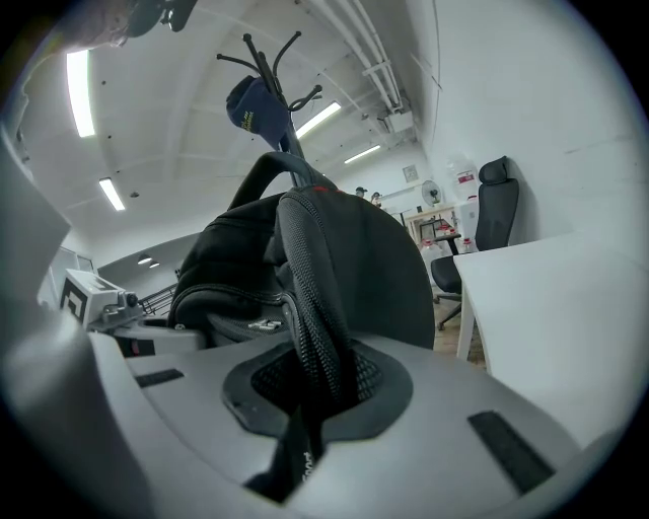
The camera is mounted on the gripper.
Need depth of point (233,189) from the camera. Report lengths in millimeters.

4435 millimeters from the camera.

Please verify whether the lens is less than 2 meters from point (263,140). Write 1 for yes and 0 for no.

0

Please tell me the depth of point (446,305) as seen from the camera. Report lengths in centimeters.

Close to 118 centimeters.

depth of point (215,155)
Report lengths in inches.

Maybe 116 inches.

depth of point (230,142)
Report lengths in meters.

Maybe 2.77 meters.

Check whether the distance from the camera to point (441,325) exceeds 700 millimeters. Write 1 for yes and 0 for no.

1

